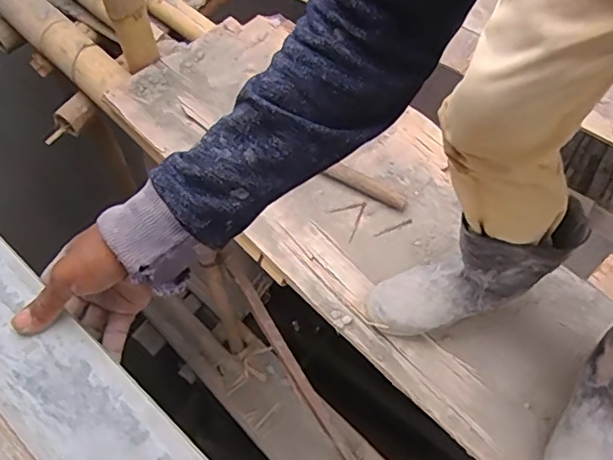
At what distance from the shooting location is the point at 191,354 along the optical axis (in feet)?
8.541

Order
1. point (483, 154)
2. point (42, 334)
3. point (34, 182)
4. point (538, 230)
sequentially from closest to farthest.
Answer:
1. point (42, 334)
2. point (483, 154)
3. point (538, 230)
4. point (34, 182)

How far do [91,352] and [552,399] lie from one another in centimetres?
70.9

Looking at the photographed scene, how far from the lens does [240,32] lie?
45.73 inches

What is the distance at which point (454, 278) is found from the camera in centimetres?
86.3

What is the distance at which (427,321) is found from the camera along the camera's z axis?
2.869 feet

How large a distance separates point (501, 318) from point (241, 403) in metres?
1.824

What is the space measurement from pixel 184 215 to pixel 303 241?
568 millimetres

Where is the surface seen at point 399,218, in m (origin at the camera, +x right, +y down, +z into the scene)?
(0.163, -0.022, 1.001)

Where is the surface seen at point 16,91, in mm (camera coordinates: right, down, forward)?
(-1094, -519, 1982)

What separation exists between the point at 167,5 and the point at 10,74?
1.063 meters

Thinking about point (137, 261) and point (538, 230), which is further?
point (538, 230)

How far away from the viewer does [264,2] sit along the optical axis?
4.574 ft

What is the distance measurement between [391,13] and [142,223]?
0.219 m

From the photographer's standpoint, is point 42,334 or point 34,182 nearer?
point 42,334

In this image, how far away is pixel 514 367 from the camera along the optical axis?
89.4 centimetres

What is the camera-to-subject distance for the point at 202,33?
118.7cm

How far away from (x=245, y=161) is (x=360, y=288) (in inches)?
23.28

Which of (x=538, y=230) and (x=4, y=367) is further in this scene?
(x=538, y=230)

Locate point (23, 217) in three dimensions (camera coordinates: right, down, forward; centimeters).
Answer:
(-106.0, -4.7, 200.7)

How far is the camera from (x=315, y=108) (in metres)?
0.375

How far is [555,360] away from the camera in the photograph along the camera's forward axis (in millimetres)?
898

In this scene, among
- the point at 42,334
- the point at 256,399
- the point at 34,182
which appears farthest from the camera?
the point at 256,399
